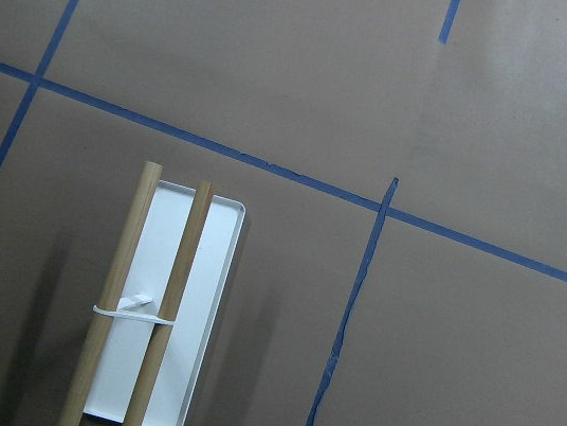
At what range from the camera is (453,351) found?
51.5 cm

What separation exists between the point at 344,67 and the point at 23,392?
477mm

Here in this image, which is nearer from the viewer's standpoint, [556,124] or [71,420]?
[71,420]

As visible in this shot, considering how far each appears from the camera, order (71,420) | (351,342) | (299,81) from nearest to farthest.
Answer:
(71,420) → (351,342) → (299,81)

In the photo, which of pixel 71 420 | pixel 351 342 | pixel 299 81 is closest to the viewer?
pixel 71 420

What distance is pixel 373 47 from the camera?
555mm

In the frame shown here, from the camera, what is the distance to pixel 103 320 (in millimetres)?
381

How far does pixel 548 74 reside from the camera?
556 millimetres

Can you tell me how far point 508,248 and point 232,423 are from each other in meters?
0.345

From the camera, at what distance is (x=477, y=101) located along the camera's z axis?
550 millimetres

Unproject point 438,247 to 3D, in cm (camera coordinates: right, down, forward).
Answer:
(16.8, 3.7, 52.8)

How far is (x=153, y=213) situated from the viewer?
0.527 m

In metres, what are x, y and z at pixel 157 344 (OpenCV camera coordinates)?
(-0.103, 0.108, 0.408)

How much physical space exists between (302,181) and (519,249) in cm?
24.9

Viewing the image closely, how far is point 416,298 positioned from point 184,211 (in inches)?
10.36

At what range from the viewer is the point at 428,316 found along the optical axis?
519 millimetres

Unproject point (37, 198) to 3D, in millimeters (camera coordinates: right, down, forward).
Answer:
(-258, -15, 526)

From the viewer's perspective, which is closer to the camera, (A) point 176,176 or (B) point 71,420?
(B) point 71,420

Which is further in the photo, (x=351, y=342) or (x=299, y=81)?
(x=299, y=81)

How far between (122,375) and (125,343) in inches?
1.23

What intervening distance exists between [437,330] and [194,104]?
0.357 meters

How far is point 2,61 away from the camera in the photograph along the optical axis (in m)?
0.543

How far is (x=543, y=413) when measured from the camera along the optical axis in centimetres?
50.8
